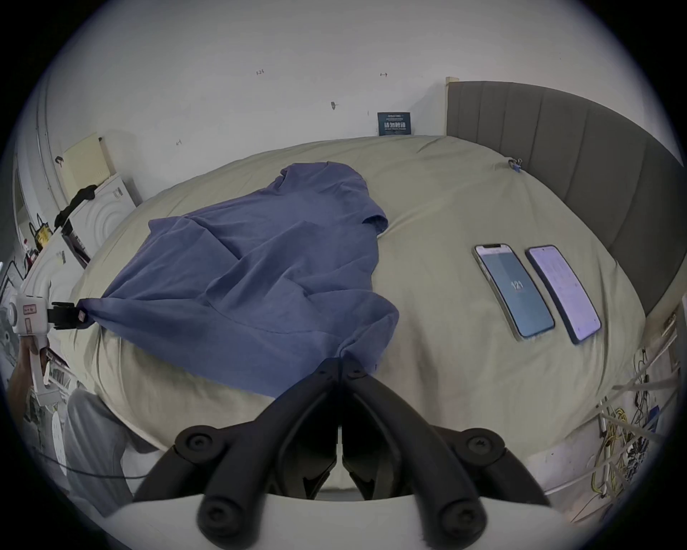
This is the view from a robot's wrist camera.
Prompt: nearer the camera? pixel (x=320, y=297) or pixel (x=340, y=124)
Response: pixel (x=320, y=297)

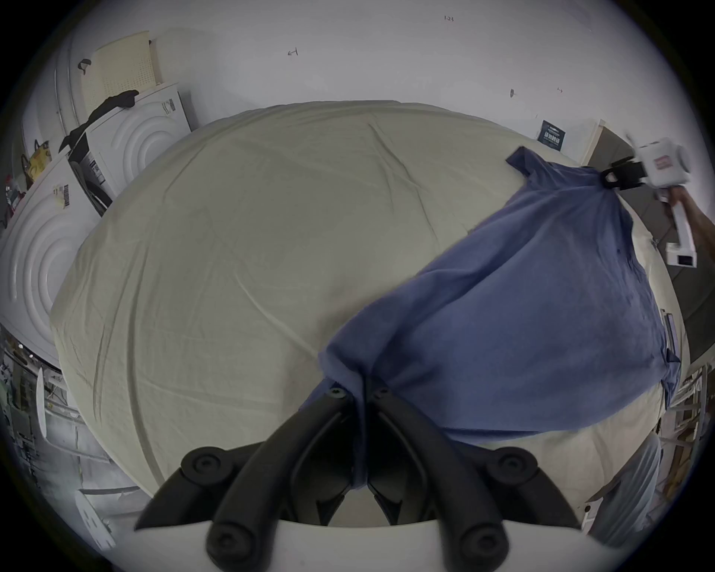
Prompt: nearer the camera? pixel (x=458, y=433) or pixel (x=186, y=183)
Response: pixel (x=458, y=433)

